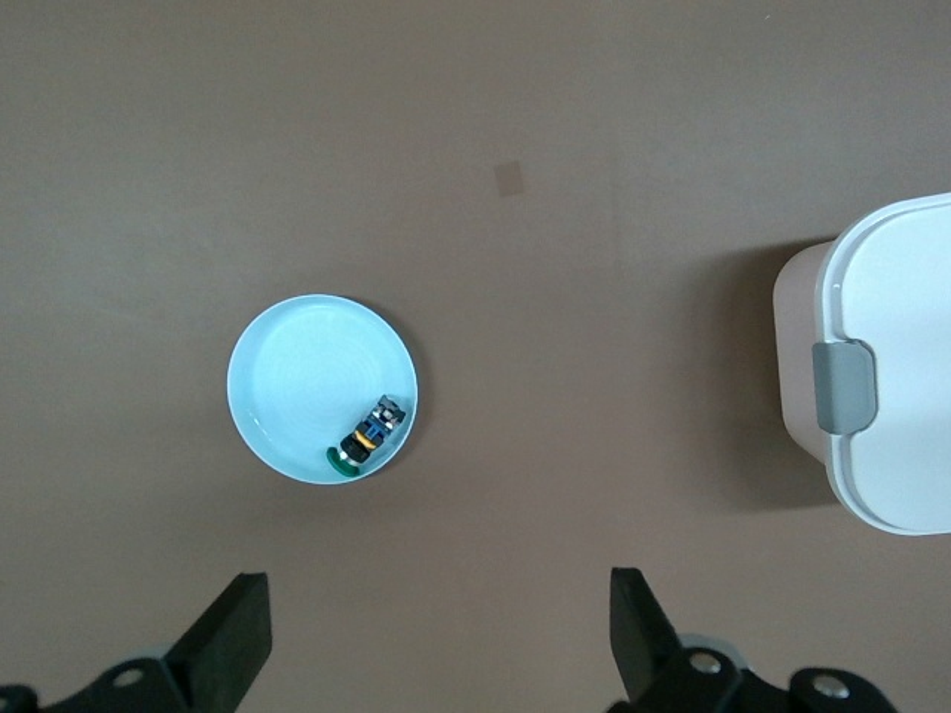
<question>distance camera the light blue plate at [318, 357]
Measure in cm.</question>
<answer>56.1cm.</answer>
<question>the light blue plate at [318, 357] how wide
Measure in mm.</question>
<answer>184mm.</answer>
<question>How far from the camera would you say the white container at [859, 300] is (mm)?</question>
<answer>383mm.</answer>
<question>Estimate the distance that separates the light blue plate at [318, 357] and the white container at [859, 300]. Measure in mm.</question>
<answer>450mm.</answer>
